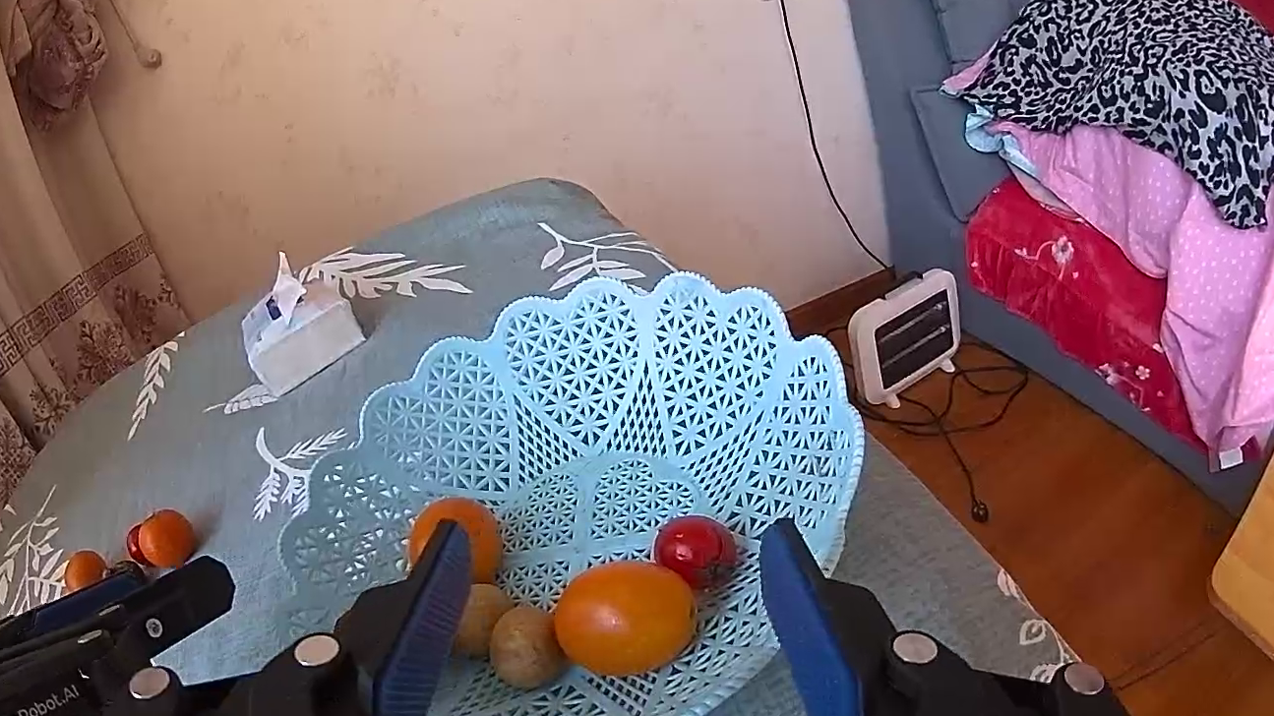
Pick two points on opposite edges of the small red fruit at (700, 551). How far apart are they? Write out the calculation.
Physical size ≈ 2.6 cm
Endpoints: (663, 526), (730, 571)
Size in pixels = √((730 - 663)² + (571 - 526)²) = 81 px
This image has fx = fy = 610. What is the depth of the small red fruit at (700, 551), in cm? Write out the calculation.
Distance = focal length × physical size / size in pixels = 610 × 2.6 / 81 = 19.6 cm
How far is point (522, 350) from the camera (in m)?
0.284
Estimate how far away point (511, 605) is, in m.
0.202
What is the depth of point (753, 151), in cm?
132.8
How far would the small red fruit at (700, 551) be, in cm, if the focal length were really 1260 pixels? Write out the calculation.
Distance = focal length × physical size / size in pixels = 1260 × 2.6 / 81 = 40.4 cm
